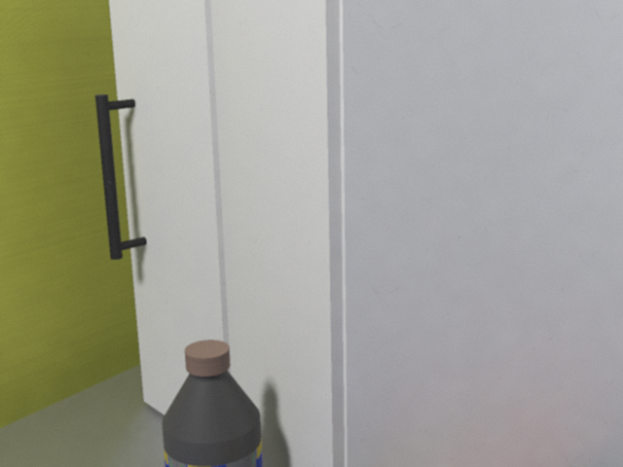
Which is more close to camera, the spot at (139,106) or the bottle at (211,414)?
the bottle at (211,414)
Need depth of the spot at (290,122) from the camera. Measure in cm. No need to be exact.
51 cm
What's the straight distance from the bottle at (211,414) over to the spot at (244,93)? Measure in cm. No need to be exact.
22 cm
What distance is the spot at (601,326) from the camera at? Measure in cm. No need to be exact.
58 cm
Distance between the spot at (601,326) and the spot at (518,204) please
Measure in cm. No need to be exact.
12 cm
